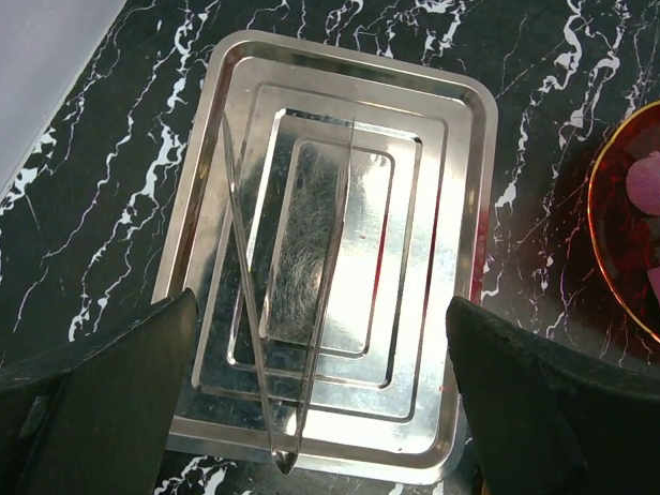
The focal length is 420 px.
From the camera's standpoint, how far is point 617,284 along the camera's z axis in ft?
1.212

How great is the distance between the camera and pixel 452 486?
328 millimetres

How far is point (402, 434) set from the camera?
331 millimetres

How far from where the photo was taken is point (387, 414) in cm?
33.2

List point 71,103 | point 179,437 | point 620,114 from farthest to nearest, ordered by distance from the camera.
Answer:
1. point 620,114
2. point 71,103
3. point 179,437

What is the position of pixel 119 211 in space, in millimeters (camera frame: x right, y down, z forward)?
(-171, -29, 337)

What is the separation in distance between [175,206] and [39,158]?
12.0 centimetres

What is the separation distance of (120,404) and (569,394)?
0.305 ft

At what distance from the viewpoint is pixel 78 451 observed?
78 mm

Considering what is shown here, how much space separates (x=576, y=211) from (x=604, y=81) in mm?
139

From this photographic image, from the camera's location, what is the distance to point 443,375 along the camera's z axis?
342mm

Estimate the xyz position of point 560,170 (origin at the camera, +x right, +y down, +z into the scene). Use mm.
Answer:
(213, -71, 388)

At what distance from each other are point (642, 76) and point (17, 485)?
1.785ft

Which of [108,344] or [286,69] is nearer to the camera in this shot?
[108,344]

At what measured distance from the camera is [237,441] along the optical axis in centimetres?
31.5

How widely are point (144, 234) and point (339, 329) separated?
0.175 metres

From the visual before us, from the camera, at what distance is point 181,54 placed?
36.6 centimetres

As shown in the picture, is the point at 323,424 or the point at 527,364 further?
the point at 323,424

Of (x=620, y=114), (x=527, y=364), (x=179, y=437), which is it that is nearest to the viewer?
(x=527, y=364)

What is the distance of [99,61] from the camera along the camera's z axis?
0.356 meters

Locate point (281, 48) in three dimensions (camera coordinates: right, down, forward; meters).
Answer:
(-0.043, -0.176, 0.371)

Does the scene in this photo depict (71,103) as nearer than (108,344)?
No

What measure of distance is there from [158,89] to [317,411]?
301 mm
